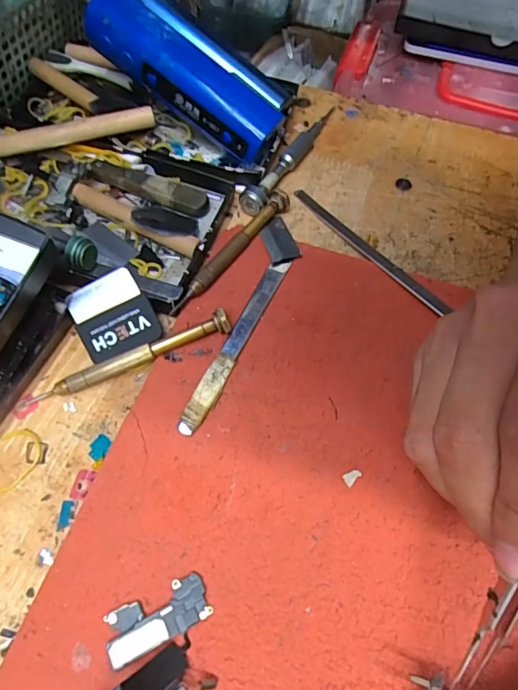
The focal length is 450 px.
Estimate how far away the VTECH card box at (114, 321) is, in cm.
23.0
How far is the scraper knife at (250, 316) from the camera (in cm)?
24.4
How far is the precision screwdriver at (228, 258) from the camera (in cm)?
26.0
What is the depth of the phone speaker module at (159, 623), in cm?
17.4
